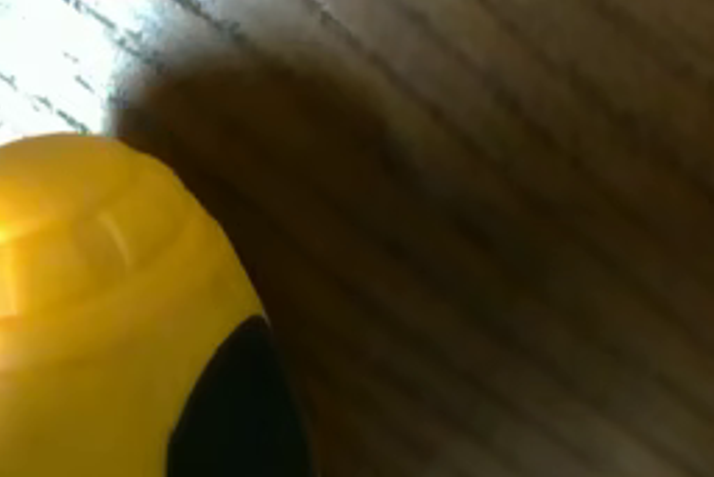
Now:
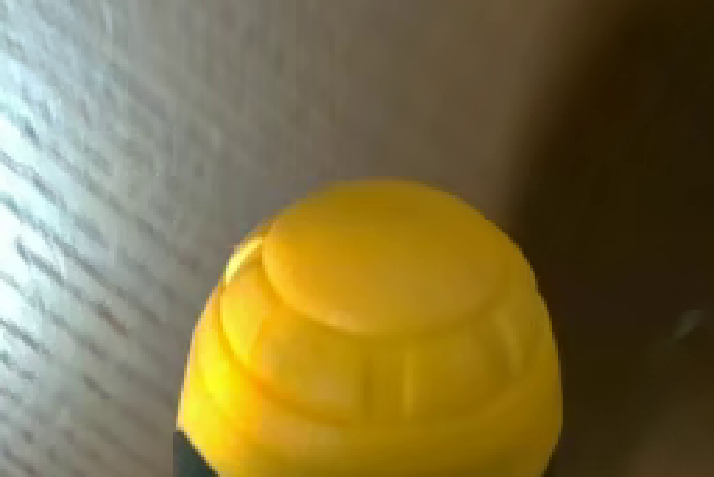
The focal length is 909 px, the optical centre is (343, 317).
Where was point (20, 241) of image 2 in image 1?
out of view
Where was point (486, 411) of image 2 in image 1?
moved
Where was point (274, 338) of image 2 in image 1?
moved
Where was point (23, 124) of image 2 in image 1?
out of view
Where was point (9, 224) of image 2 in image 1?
out of view
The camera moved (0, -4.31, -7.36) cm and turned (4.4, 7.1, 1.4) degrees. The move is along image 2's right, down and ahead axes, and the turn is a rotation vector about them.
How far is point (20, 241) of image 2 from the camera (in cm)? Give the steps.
Match in image 1: out of view, so can't triangulate
Depth: about 13.2 cm
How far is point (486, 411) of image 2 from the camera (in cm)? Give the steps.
Match in image 1: it moved, so can't triangulate
Depth: about 6.6 cm
